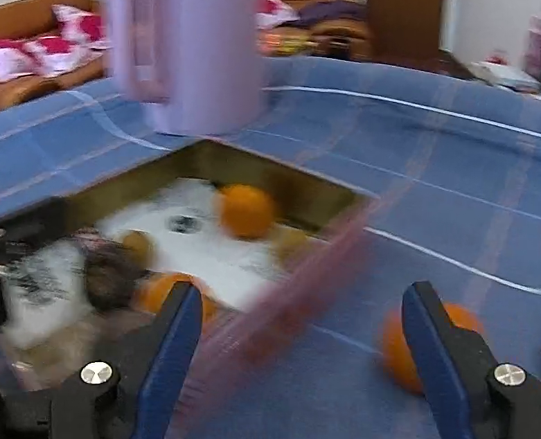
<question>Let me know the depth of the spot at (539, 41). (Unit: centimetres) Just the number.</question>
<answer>173</answer>
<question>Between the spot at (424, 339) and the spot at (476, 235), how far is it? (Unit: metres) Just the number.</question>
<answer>0.21</answer>
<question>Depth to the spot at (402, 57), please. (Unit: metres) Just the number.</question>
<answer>3.98</answer>
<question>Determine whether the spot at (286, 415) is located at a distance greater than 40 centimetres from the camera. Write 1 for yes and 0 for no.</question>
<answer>0</answer>
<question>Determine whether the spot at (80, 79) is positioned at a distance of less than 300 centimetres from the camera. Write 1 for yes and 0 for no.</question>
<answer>1</answer>
